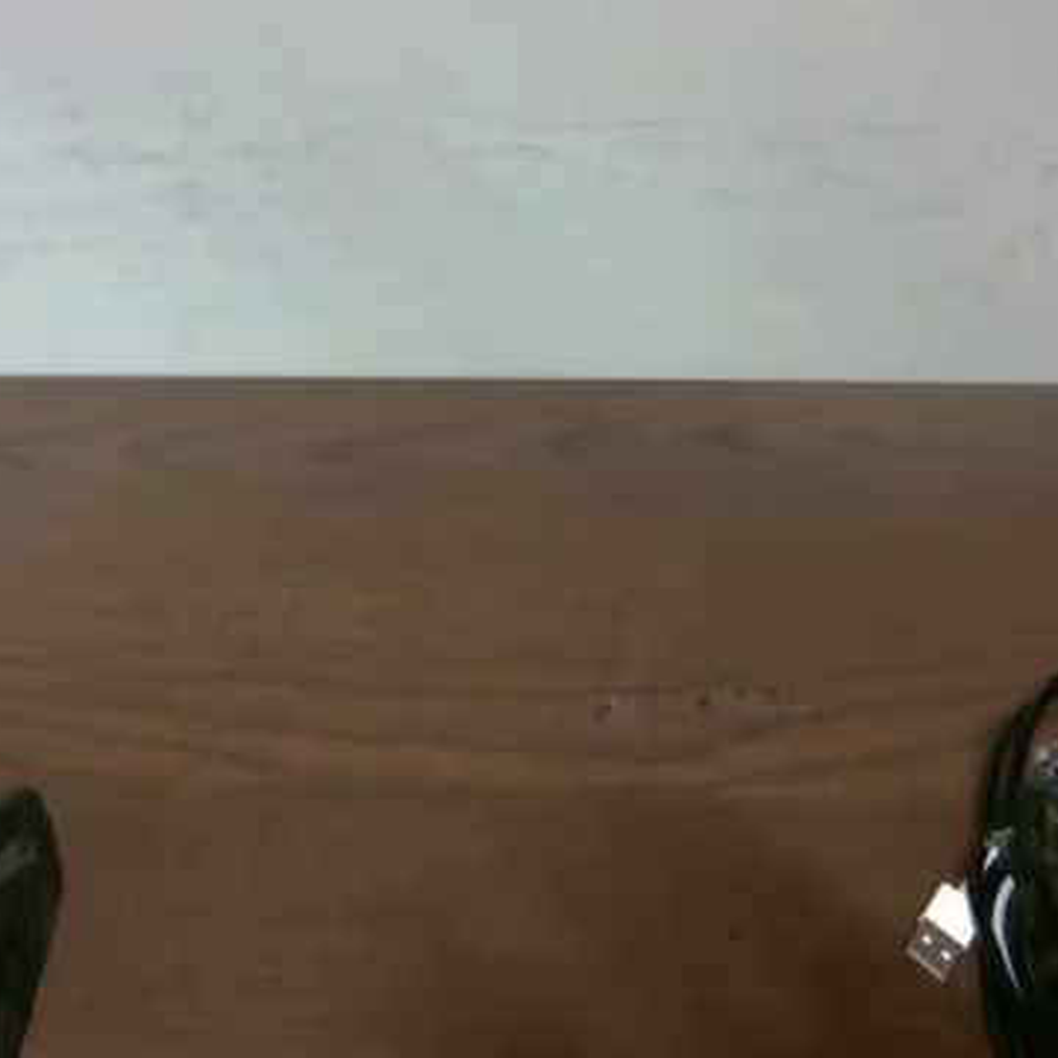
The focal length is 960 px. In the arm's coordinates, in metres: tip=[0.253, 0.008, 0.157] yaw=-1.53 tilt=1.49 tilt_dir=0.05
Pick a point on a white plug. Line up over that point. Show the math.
White plug: pixel (944, 933)
Going straight down, the gripper lands: below the image
Gap right in the image: about 0.121 m
Gap up in the image: about 0.116 m
Image right, in the arm's axes = (cos(yaw), sin(yaw)) = (cos(-1.53), sin(-1.53)) = (0.041, -0.999)
Image up, in the arm's axes = (-sin(yaw), cos(yaw)) = (0.999, 0.041)
Move = gap right * image right + gap up * image up = 0.121 * (0.041, -0.999) + 0.116 * (0.999, 0.041) = (0.121, -0.116) m
Goal = tip + move = (0.253, 0.008) + (0.121, -0.116) = (0.374, -0.108) m
Distance to move = sqrt(0.121^2 + (-0.116)^2) = 0.168 m
Lined up before the move (within 0.02 m)? 0.168 >= 0.02, so no
